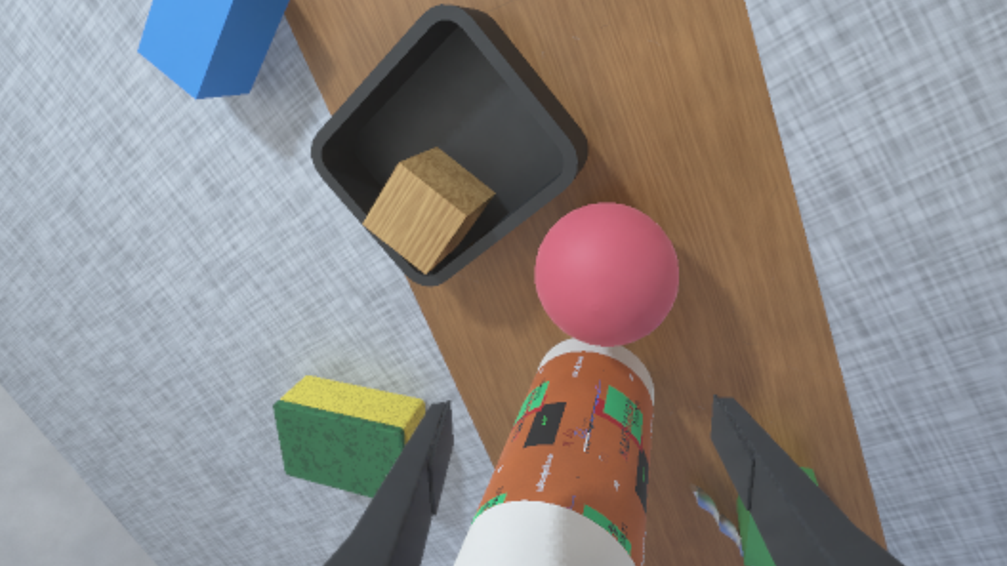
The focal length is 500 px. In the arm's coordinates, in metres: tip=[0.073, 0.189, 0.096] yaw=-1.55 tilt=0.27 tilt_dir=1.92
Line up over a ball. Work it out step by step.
Ball: pixel (607, 275)
Where the gripper would land: (608, 314)
Offset right in the picture ≈ -0.001 m
Offset up in the picture ≈ 0.017 m
Picture right, in the arm's axes = (cos(yaw), sin(yaw)) = (cos(-1.55), sin(-1.55)) = (0.021, -1.000)
Picture up, in the arm's axes = (-sin(yaw), cos(yaw)) = (1.000, 0.021)
Move = offset right × picture right + offset up × picture up = -0.001 × (0.021, -1.000) + 0.017 × (1.000, 0.021) = (0.017, 0.001) m
Target = tip + move = (0.073, 0.189) + (0.017, 0.001) = (0.090, 0.190) m
Distance to move = √(0.017² + 0.001²) = 0.017 m
Lined up before the move (within 0.02 m)? 0.017 < 0.02, so yes
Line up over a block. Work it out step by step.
Block: pixel (428, 208)
Where the gripper would land: (608, 314)
Offset right in the picture ≈ -0.088 m
Offset up in the picture ≈ 0.035 m
Picture right, in the arm's axes = (cos(yaw), sin(yaw)) = (cos(-1.55), sin(-1.55)) = (0.021, -1.000)
Picture up, in the arm's axes = (-sin(yaw), cos(yaw)) = (1.000, 0.021)
Move = offset right × picture right + offset up × picture up = -0.088 × (0.021, -1.000) + 0.035 × (1.000, 0.021) = (0.033, 0.089) m
Target = tip + move = (0.073, 0.189) + (0.033, 0.089) = (0.106, 0.278) m
Distance to move = √(0.033² + 0.089²) = 0.095 m
Lined up before the move (within 0.02 m)? 0.095 ≥ 0.02, so no
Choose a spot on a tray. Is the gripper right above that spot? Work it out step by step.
Tray: pixel (456, 121)
Where the gripper would land: (608, 314)
Offset right in the picture ≈ -0.089 m
Offset up in the picture ≈ 0.070 m
Picture right, in the arm's axes = (cos(yaw), sin(yaw)) = (cos(-1.55), sin(-1.55)) = (0.021, -1.000)
Picture up, in the arm's axes = (-sin(yaw), cos(yaw)) = (1.000, 0.021)
Move = offset right × picture right + offset up × picture up = -0.089 × (0.021, -1.000) + 0.070 × (1.000, 0.021) = (0.068, 0.090) m
Target = tip + move = (0.073, 0.189) + (0.068, 0.090) = (0.141, 0.279) m
Distance to move = √(0.068² + 0.090²) = 0.113 m
Lined up (within 0.02 m)? 0.113 ≥ 0.02, so no
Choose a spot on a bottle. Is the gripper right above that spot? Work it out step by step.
Bottle: pixel (561, 528)
Where the gripper would land: (608, 314)
Offset right in the picture ≈ -0.008 m
Offset up in the picture ≈ -0.054 m
Picture right, in the arm's axes = (cos(yaw), sin(yaw)) = (cos(-1.55), sin(-1.55)) = (0.021, -1.000)
Picture up, in the arm's axes = (-sin(yaw), cos(yaw)) = (1.000, 0.021)
Move = offset right × picture right + offset up × picture up = -0.008 × (0.021, -1.000) + (-0.054) × (1.000, 0.021) = (-0.054, 0.007) m
Target = tip + move = (0.073, 0.189) + (-0.054, 0.007) = (0.019, 0.196) m
Distance to move = √((-0.054)² + 0.007²) = 0.054 m
Lined up (within 0.02 m)? 0.054 ≥ 0.02, so no
